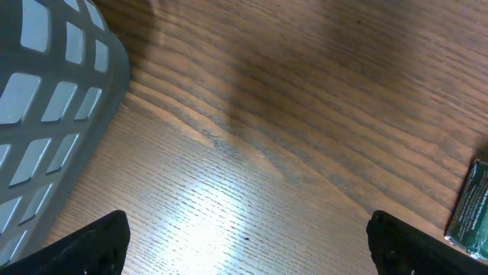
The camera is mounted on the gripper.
(1) Could you work out the full three-part move from my fingertips to the basket at column 46, row 100, in centimetres? A rough figure will do.
Solution: 9 left; 4 up; 4 forward
(2) lateral offset of the green pack at column 472, row 206 from the gripper fingers, in centimetres? A rough figure will do.
Solution: 16 right
